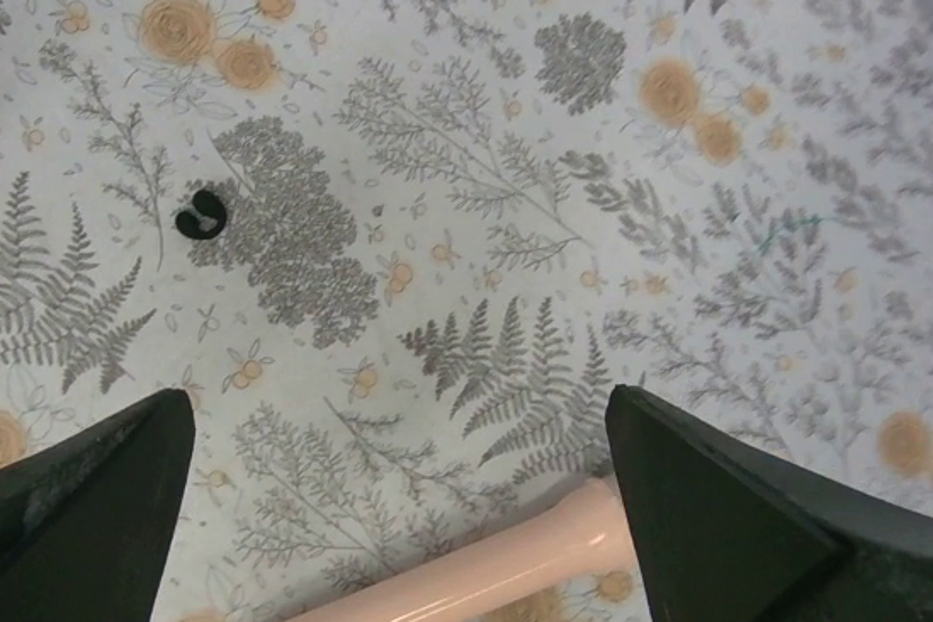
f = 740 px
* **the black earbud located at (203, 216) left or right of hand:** left
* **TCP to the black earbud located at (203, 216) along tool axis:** 20.4 cm
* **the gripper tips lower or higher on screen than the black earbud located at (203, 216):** lower
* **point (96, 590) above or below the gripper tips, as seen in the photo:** below
